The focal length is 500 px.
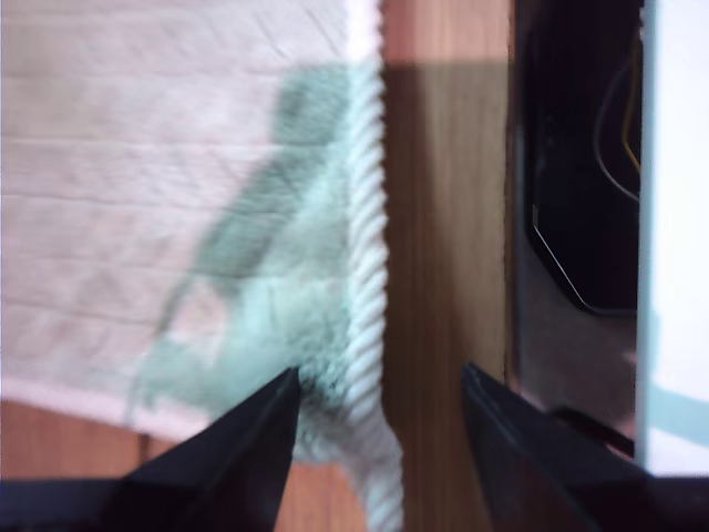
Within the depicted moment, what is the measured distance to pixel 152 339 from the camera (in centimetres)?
18.2

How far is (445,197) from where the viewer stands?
14.2cm

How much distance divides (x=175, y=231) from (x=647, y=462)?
159mm

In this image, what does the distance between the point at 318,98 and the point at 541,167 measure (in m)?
0.674

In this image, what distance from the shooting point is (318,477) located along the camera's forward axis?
16.7 centimetres

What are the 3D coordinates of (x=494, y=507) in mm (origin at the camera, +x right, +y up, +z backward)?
(28, -51, -108)

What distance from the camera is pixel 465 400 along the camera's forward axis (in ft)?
0.415

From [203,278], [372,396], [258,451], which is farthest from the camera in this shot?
[203,278]

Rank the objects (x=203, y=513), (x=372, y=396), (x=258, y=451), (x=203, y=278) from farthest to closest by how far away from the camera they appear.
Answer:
(x=203, y=278) > (x=372, y=396) > (x=258, y=451) > (x=203, y=513)

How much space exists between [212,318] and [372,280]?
0.062 metres

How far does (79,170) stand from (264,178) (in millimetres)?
76

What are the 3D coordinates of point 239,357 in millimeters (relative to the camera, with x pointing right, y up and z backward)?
(-41, -29, -168)

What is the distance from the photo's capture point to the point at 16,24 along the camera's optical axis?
180 mm

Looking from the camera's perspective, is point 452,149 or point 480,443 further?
point 452,149

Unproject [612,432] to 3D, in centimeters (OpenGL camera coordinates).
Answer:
(43.0, -27.7, -86.8)

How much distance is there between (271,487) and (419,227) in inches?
3.09

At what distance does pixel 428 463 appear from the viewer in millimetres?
153

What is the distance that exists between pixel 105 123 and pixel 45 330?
0.086 metres

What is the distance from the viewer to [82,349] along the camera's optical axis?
194 mm

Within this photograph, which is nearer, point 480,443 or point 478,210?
point 480,443

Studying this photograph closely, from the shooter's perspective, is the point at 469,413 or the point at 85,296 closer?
the point at 469,413

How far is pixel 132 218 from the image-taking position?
17.8 cm

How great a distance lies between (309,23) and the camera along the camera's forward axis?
0.486 feet
